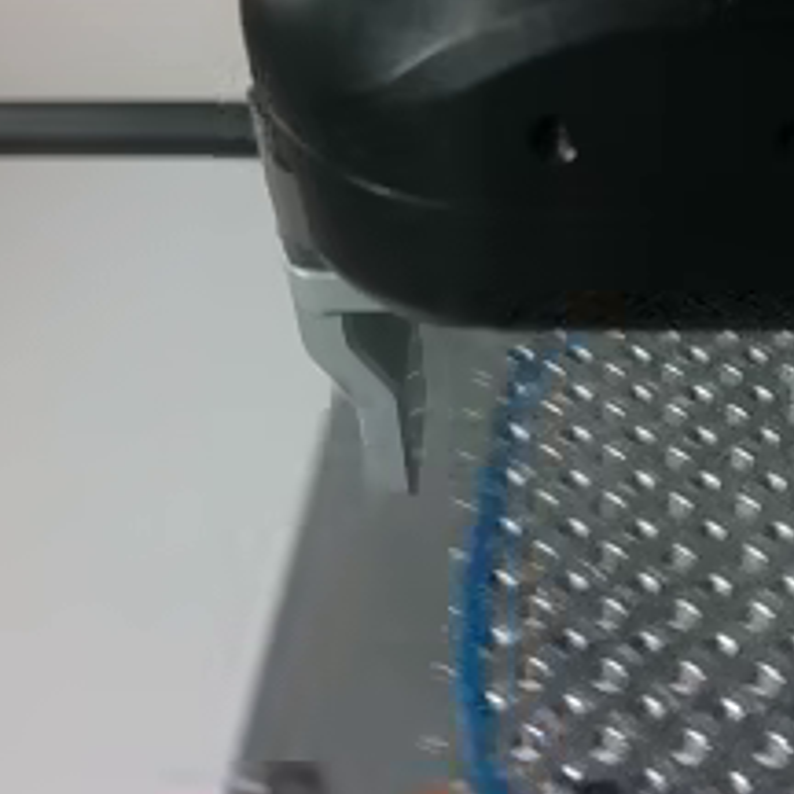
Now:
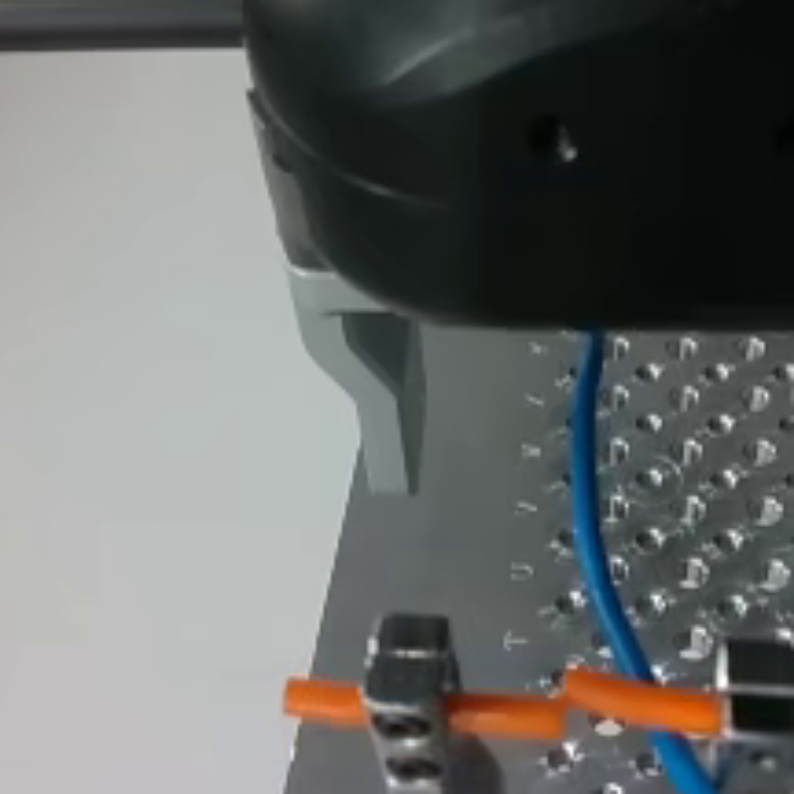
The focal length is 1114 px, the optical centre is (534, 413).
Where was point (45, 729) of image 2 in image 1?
out of view
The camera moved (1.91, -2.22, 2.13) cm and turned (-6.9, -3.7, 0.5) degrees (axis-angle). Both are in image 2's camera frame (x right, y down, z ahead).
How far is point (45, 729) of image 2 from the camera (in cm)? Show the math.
Same point in image 1: out of view, so can't triangulate
Depth by eye ≈ 26.9 cm
